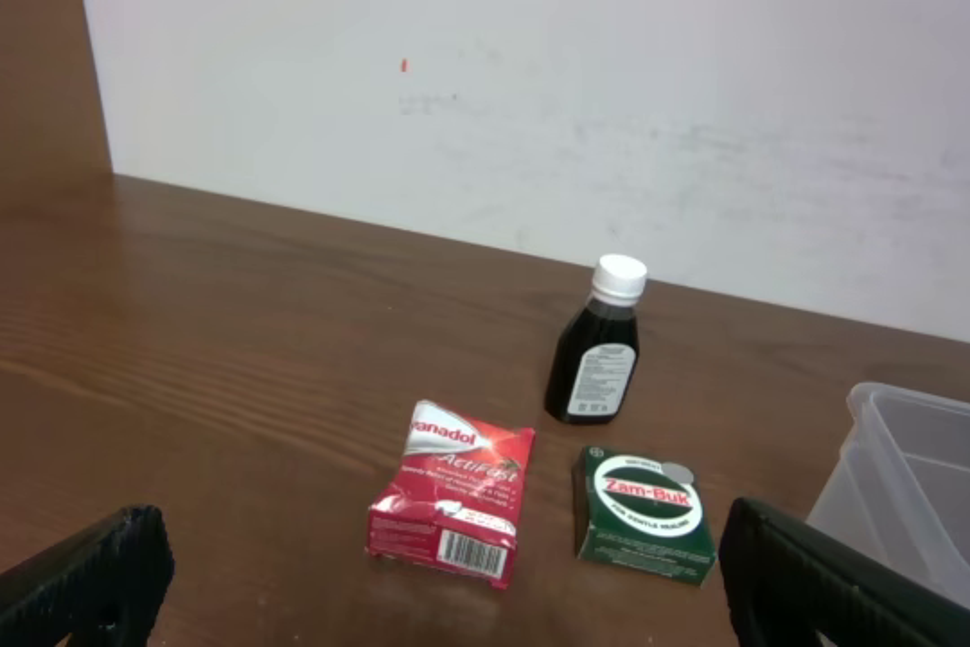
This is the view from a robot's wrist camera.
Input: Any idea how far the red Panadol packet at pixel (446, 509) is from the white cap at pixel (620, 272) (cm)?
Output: 16.8 cm
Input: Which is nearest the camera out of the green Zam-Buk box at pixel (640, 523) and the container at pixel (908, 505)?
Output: The container
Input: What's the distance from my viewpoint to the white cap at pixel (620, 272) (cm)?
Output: 33.5 cm
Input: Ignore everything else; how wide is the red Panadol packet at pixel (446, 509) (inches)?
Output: 2.4 in
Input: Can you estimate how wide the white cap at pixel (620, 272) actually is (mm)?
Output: 28 mm
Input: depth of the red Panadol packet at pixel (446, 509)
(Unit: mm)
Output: 267 mm
